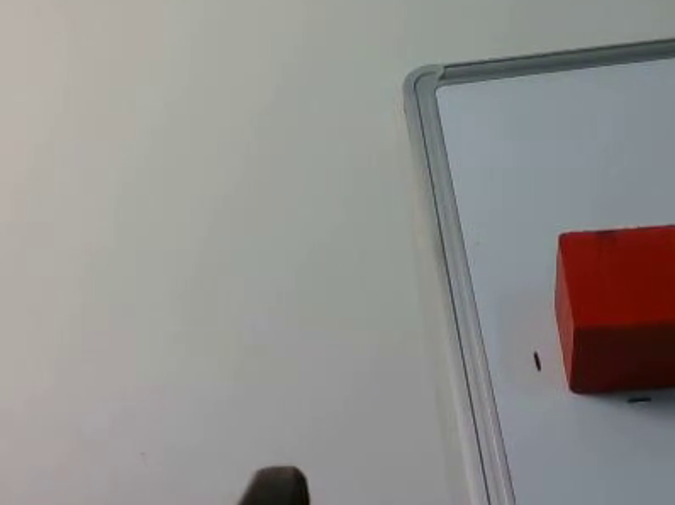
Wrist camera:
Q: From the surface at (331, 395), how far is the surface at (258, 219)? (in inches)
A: approximately 4.6 in
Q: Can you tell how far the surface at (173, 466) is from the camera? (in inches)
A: approximately 17.6 in
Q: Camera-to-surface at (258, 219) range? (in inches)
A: approximately 21.2 in
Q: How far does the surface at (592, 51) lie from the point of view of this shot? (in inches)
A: approximately 23.4 in
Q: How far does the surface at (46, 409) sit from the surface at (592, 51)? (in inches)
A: approximately 14.0 in
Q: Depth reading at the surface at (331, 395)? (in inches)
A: approximately 18.3 in
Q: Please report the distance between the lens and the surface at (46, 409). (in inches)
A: approximately 18.6 in
